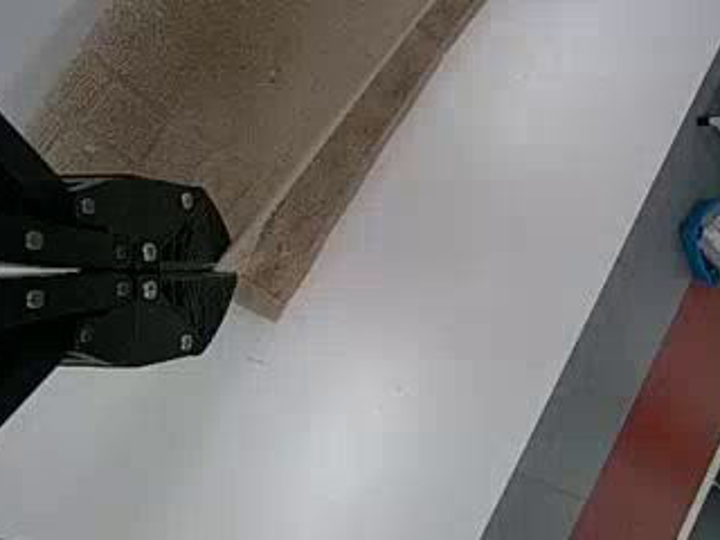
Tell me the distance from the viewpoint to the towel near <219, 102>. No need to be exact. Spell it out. Twenty-eight centimetres.
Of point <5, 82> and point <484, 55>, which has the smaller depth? Point <5, 82>.
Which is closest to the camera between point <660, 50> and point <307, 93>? Point <307, 93>.
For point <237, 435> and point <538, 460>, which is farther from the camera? Point <538, 460>.
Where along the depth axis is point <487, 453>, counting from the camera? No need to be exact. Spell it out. Forty-two centimetres.
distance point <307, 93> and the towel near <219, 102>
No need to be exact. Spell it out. Five centimetres.
